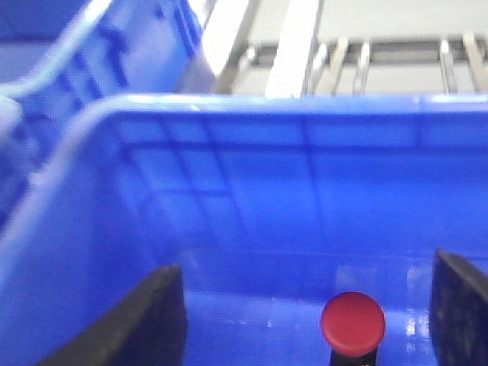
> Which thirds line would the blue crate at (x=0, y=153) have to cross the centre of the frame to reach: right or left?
Right.
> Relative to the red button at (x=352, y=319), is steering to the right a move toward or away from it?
Toward.
